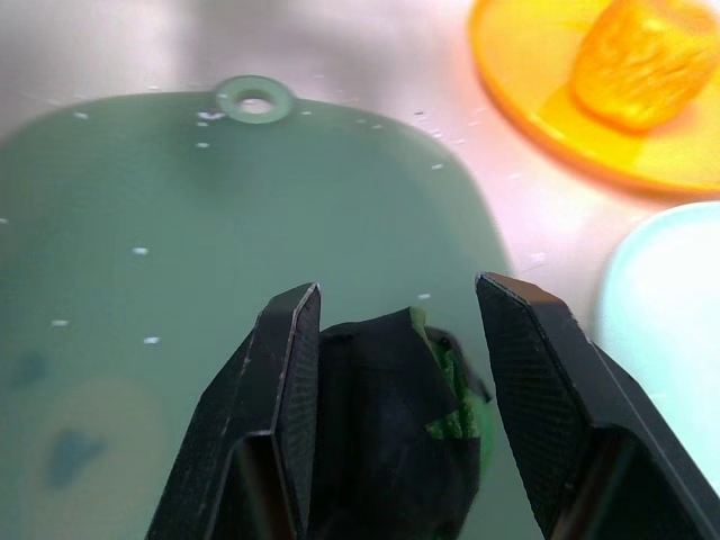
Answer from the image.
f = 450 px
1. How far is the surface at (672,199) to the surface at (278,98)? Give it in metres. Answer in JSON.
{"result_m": 0.214}
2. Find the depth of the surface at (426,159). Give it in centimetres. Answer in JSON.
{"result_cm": 21.6}
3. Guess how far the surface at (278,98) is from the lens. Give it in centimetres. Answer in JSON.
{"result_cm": 21.9}
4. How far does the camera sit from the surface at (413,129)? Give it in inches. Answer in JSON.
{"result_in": 8.9}
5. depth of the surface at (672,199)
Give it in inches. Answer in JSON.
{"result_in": 9.3}
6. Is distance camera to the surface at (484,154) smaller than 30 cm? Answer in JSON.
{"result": true}
